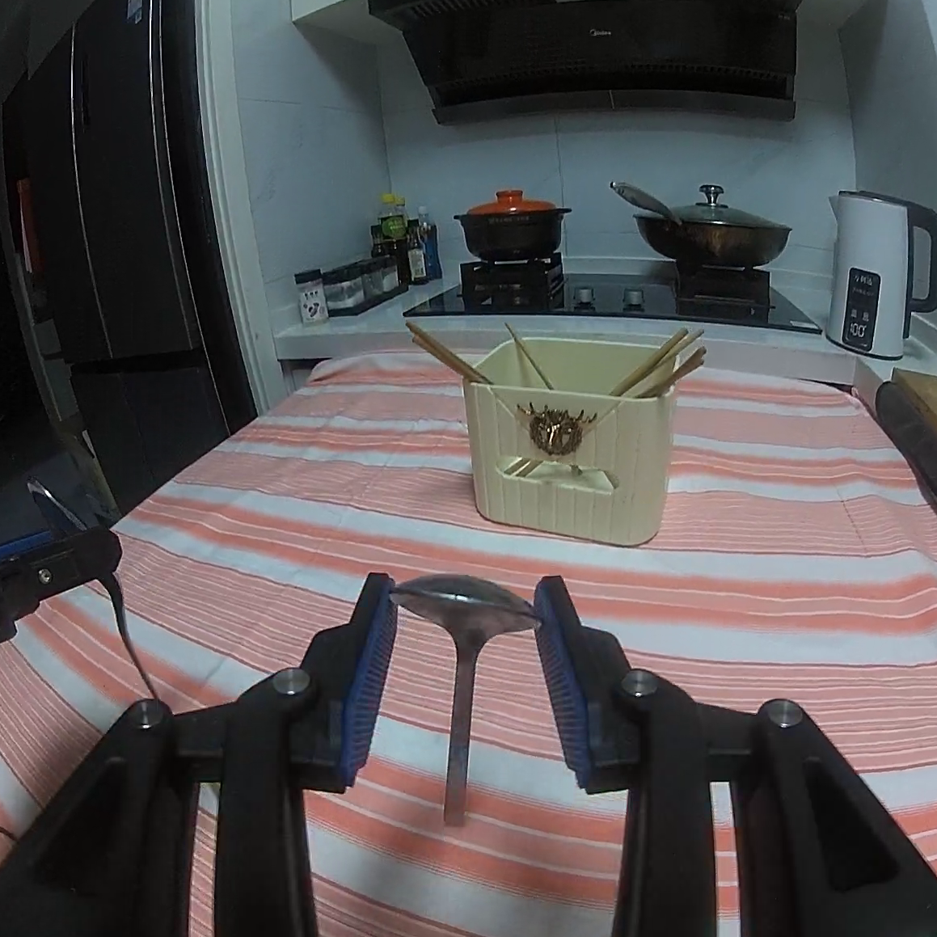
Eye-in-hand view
In normalised coordinates running from -1 at the left edge to +1 at the right edge, is the white kettle's horizontal coordinate negative or positive?
positive
Is the pixel column number of the white kettle lower than that of the image's centre column?
no
